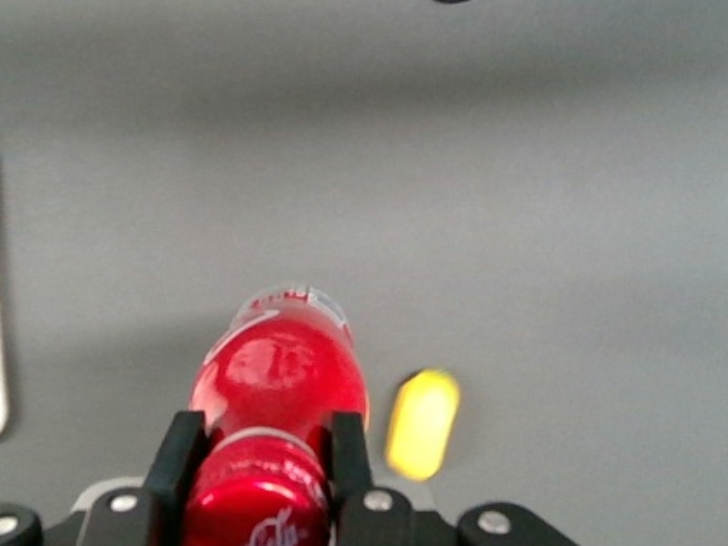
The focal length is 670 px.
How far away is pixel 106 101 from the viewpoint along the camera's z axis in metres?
0.514

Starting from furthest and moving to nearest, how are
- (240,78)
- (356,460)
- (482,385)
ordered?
1. (482,385)
2. (240,78)
3. (356,460)

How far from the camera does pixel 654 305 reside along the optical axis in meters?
0.555

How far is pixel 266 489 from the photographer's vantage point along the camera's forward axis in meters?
0.113

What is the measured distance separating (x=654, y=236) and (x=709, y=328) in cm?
8.6

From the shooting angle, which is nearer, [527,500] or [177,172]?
[177,172]

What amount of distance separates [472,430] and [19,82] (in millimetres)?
465

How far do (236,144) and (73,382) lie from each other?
0.239 meters

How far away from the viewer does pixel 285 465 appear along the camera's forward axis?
0.118m

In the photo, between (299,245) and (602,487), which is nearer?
(299,245)

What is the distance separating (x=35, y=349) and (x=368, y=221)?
0.295 metres

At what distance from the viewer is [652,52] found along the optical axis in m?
0.529

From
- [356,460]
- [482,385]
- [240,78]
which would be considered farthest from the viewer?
[482,385]

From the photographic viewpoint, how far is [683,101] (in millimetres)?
535

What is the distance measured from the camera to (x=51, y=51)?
507 millimetres

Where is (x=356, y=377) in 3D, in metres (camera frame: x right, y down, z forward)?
(-0.002, 0.027, 0.178)

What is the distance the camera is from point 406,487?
0.564 meters

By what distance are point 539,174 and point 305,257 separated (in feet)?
0.644

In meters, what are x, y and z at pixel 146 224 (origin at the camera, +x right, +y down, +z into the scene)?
(-0.177, -0.039, 0.528)

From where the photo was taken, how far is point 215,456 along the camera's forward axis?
0.124 metres

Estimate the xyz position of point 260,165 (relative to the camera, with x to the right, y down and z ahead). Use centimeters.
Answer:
(-8.3, -8.6, 52.6)

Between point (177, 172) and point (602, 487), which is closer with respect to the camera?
point (177, 172)

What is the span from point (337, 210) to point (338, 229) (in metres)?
0.015
